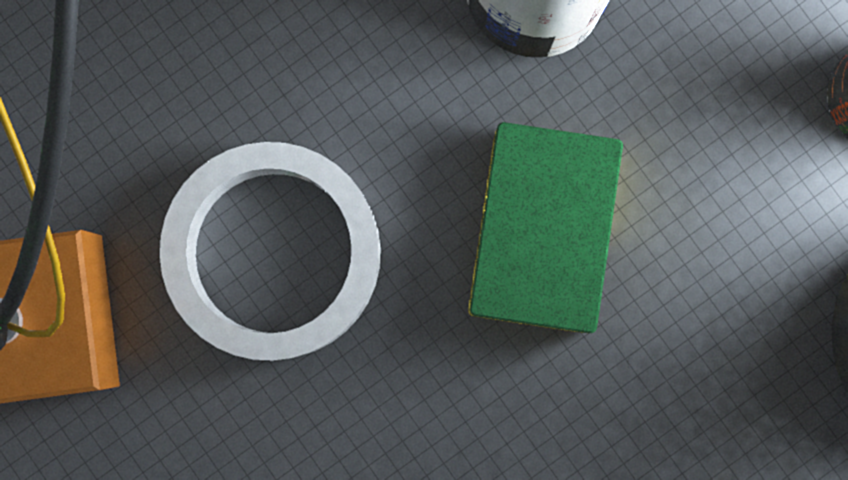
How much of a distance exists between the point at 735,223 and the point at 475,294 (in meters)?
0.133

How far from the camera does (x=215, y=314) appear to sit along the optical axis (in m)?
0.624

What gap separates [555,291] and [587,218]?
0.036 metres

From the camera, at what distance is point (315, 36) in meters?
0.656

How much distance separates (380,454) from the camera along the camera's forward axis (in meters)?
0.643

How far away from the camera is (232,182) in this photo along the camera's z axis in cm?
64.0

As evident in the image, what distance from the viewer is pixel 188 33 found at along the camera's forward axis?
0.656 metres

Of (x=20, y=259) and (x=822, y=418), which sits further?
(x=822, y=418)

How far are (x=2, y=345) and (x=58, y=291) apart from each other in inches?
1.57

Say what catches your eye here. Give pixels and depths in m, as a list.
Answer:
- sponge (545, 228): 0.618 m

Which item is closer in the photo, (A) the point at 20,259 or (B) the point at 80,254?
(A) the point at 20,259

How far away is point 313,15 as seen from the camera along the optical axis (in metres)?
0.656

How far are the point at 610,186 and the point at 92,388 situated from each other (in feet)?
0.818

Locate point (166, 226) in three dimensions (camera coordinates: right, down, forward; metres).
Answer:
(-0.118, -0.006, 0.626)

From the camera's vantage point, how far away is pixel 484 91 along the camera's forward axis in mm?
653

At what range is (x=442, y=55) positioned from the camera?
65.5 cm

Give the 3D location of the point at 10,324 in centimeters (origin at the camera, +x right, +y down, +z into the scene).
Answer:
(-18.2, 3.7, 59.9)

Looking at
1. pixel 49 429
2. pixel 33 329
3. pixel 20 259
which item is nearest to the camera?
pixel 20 259
